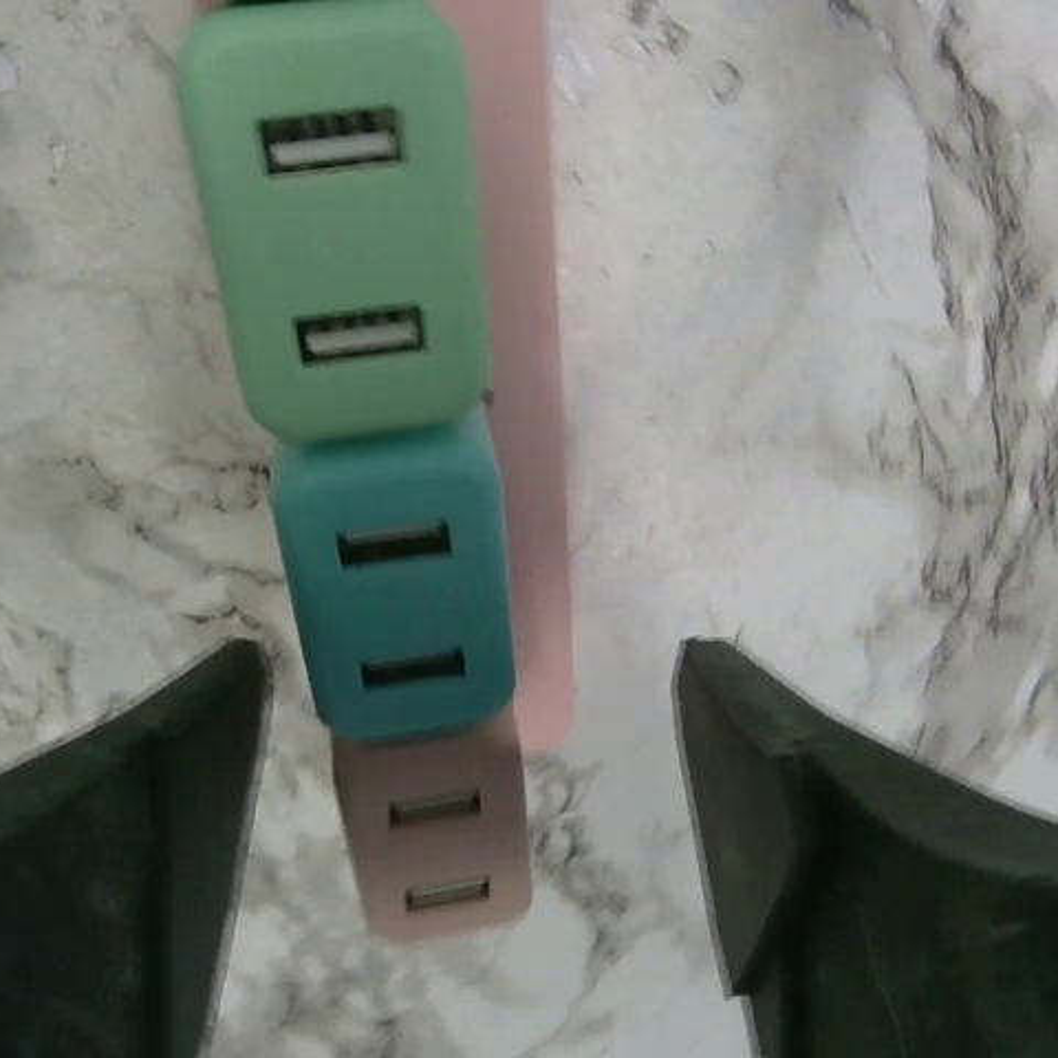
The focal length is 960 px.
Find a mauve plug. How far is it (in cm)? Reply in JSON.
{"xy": [437, 849], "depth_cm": 13.3}
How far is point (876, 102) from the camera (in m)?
0.165
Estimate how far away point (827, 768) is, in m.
0.091
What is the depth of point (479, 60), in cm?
12.4
